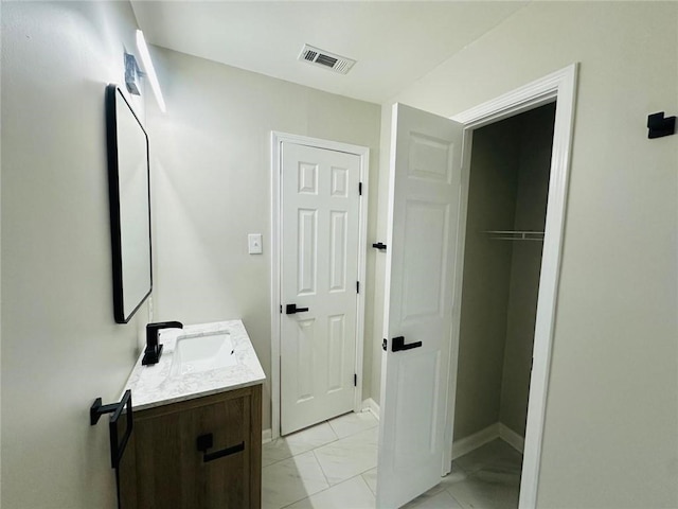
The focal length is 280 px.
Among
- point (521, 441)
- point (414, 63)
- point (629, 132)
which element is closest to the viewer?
point (629, 132)

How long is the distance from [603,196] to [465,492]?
1842 mm

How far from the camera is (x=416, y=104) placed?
1.93 m

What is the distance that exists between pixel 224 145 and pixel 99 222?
1131 mm

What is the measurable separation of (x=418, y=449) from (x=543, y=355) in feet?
3.03

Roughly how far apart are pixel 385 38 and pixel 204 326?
2.01m

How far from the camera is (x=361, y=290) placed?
2346mm

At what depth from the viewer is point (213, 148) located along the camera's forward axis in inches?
70.5

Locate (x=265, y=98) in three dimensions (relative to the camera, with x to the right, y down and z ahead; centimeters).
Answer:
(-51, -107, 190)

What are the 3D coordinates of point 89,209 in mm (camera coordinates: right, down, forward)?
(-716, -129, 795)

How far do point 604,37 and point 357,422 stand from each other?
269 cm

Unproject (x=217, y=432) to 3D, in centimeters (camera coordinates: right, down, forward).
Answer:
(-51, 75, 117)

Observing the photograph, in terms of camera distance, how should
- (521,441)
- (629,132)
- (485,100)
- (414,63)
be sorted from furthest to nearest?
(521,441) > (414,63) > (485,100) > (629,132)

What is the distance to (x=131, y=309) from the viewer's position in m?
1.09

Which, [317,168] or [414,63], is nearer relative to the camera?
[414,63]

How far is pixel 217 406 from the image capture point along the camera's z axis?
116 cm

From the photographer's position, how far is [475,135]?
191 centimetres

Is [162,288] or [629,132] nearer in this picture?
[629,132]

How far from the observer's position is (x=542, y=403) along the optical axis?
47.2 inches

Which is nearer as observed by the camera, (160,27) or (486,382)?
(160,27)

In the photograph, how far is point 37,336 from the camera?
0.54 metres

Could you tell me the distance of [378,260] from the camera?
237 cm

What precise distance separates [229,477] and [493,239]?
2.09 meters
